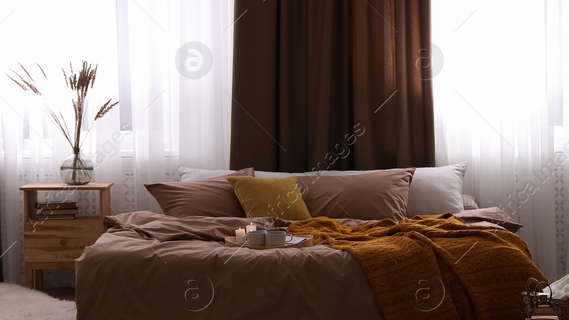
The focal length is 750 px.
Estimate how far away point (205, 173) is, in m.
4.293
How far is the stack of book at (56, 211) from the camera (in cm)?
420.3
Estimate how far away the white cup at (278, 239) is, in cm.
319.3
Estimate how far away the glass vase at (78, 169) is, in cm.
427.0
